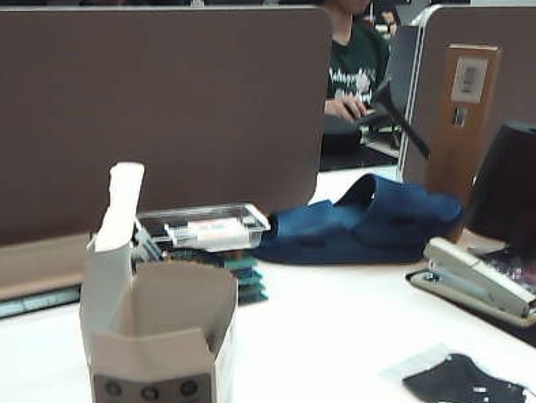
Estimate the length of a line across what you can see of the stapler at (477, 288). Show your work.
True size ≈ 5.6 cm
Endpoints: (470, 306), (488, 265)
Apparent size = √((488 − 470)² + (306 − 265)²) = 45 px
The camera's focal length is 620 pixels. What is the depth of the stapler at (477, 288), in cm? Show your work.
Distance from the camera = focal length × true size / apparent size = 620 × 5.6 / 45 = 77.2 cm
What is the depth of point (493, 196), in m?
0.994
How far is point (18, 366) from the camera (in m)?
0.657
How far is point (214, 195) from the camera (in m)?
0.974
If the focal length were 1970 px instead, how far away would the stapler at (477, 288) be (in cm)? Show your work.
Distance from the camera = focal length × true size / apparent size = 1970 × 5.6 / 45 = 245.2 cm
